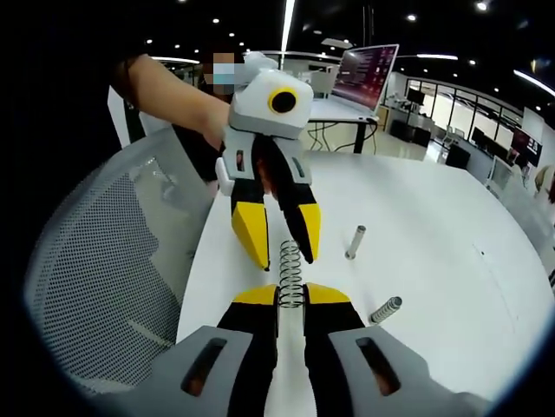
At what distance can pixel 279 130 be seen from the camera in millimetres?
174

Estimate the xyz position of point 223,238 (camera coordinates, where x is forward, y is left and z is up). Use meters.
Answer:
(0.275, 0.097, -0.053)

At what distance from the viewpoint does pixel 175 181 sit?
272 millimetres

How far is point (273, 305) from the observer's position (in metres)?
0.08

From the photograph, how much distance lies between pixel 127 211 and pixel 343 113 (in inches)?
20.75

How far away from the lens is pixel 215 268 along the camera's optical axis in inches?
9.00

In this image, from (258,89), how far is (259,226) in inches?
4.57

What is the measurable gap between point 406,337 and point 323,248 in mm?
182

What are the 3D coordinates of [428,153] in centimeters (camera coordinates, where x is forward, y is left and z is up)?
(358.4, -374.2, 134.5)

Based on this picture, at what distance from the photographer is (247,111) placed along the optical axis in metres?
0.15

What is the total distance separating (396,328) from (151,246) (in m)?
0.33

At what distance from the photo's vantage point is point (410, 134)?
12.830 ft

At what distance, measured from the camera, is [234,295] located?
0.653 feet

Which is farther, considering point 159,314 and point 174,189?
point 174,189

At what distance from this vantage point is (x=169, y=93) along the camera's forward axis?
7.66 inches

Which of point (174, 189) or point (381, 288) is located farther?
point (174, 189)

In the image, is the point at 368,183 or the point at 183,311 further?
the point at 368,183

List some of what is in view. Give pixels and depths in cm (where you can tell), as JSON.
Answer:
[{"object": "grey mesh chair", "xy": [113, 260]}, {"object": "spring", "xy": [291, 272], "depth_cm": 12.9}]
